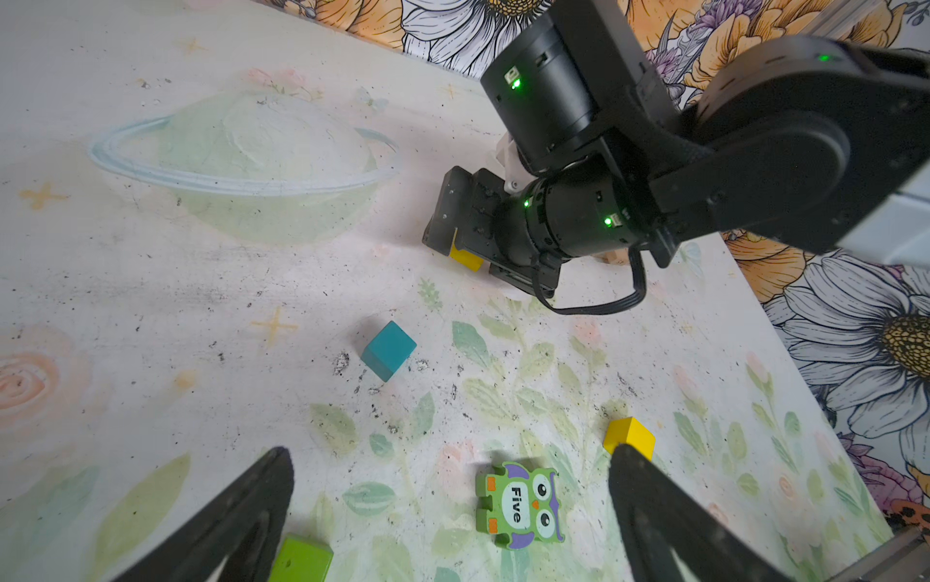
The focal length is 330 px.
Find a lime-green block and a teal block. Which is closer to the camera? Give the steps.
Lime-green block: pixel (302, 562), depth: about 18.5 cm
Teal block: pixel (389, 350), depth: about 25.9 cm
Depths: 18.5 < 25.9
Closer to the camera: lime-green block
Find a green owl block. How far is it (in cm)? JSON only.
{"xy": [518, 504], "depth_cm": 25.7}
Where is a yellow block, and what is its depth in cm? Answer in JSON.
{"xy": [625, 431], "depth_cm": 32.2}
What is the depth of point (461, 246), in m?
0.25
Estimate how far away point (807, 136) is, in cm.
11.5
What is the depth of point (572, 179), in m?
0.20
